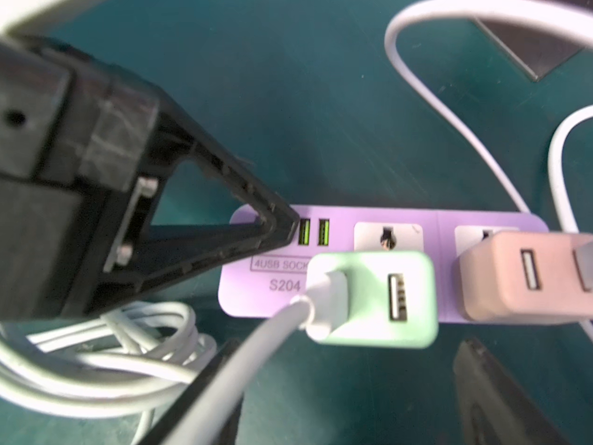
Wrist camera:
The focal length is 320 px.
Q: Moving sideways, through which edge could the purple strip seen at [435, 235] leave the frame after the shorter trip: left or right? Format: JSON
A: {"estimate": "right"}
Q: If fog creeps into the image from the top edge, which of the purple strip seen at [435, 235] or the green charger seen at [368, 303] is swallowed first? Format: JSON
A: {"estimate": "the purple strip"}
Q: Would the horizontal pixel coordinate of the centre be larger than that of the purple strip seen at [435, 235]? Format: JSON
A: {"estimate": "no"}
